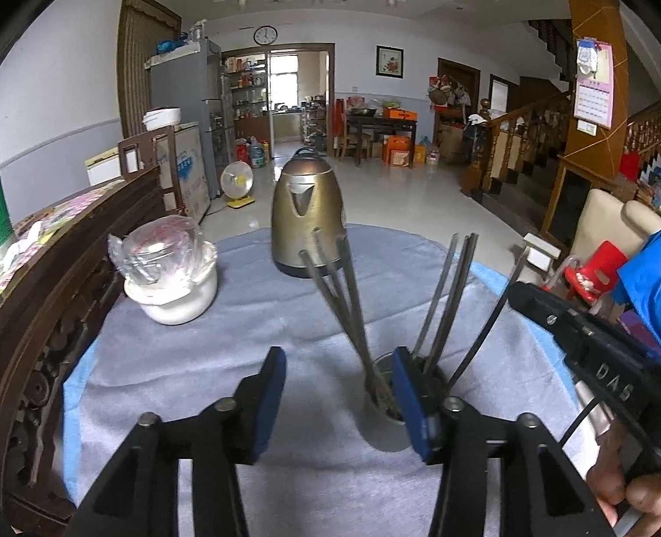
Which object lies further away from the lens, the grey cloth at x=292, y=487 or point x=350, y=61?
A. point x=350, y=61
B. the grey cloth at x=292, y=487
A.

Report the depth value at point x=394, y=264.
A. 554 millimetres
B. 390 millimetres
A.

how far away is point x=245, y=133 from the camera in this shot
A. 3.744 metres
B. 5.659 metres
A.

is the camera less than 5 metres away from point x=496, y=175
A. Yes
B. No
A.

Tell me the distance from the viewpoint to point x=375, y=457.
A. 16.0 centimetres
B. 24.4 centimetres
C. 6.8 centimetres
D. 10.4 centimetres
B.

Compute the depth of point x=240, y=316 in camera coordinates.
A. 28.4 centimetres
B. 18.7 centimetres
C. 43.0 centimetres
C.

